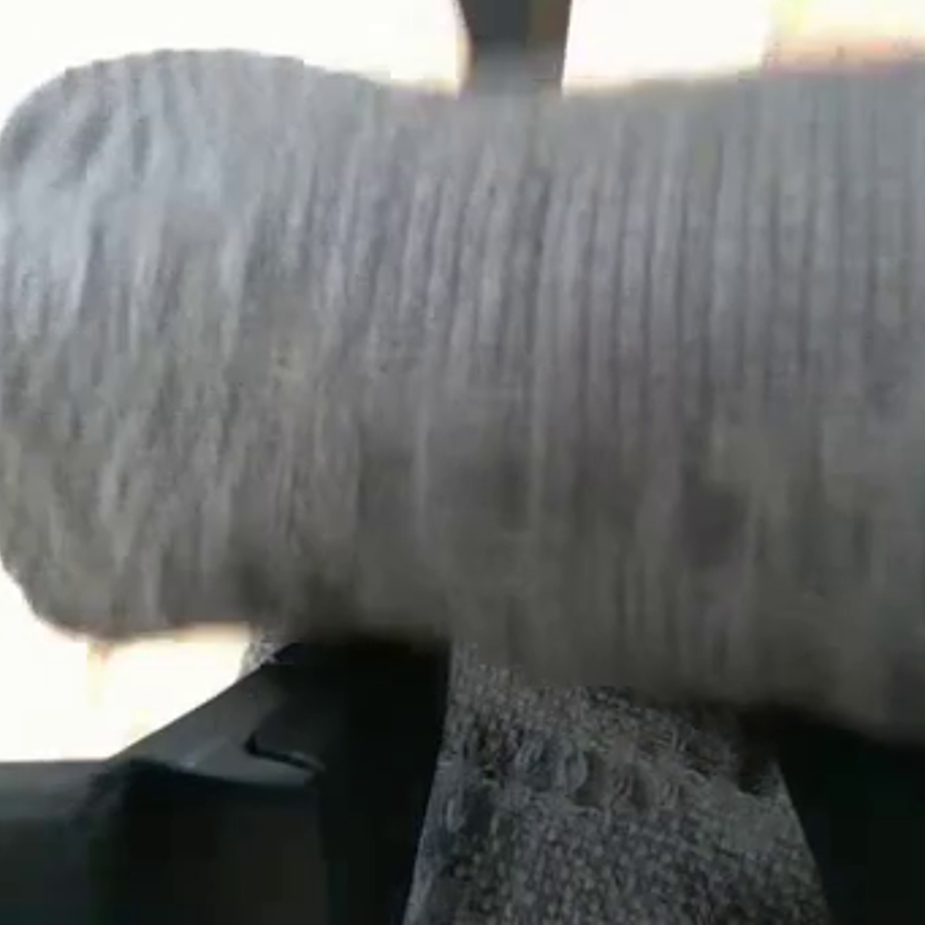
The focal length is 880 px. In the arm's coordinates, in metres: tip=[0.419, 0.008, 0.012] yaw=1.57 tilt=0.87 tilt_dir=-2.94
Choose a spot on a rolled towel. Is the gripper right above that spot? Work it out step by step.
Rolled towel: pixel (739, 413)
Where the gripper would land: (609, 597)
Gap right in the picture ≈ 0.017 m
Gap up in the picture ≈ -0.006 m, after correcting for the viewing angle (in raw pixels, the point is above the landing spot)
Picture right, in the arm's axes = (cos(yaw), sin(yaw)) = (cos(1.57), sin(1.57)) = (0.001, 1.000)
Picture up, in the arm's axes = (-sin(yaw), cos(yaw)) = (-1.000, 0.001)
Move = gap right · picture right + gap up · picture up = 0.017 · (0.001, 1.000) + (-0.006) · (-1.000, 0.001) = (0.006, 0.017) m
New position = tip + move = (0.419, 0.008) + (0.006, 0.017) = (0.425, 0.025) m
Distance to move = √(0.006² + 0.017²) = 0.018 m
Lined up (within 0.02 m)? 0.018 < 0.02, so yes
